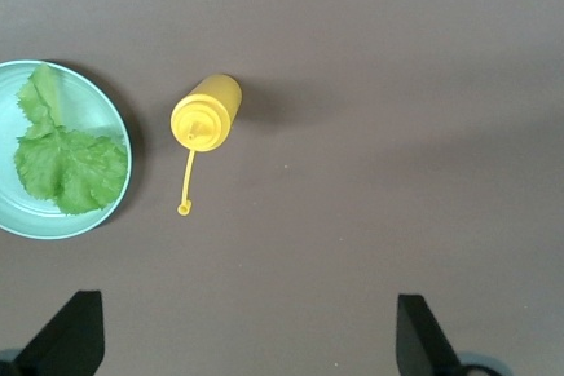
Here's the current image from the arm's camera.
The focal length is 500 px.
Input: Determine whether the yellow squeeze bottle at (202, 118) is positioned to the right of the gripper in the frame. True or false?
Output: False
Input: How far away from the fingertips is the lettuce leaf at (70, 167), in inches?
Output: 17.3 inches, roughly.
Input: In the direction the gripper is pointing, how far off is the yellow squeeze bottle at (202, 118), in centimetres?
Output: That'd be 23.6 centimetres.
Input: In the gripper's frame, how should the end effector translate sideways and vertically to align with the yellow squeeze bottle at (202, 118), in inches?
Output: It's 2.1 inches to the left and 1.5 inches up in the gripper's frame.
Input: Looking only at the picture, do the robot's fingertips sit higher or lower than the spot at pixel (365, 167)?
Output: The robot's fingertips are lower in the picture.
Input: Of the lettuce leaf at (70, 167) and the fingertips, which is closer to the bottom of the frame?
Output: The fingertips are closer to the bottom edge than the lettuce leaf at (70, 167).
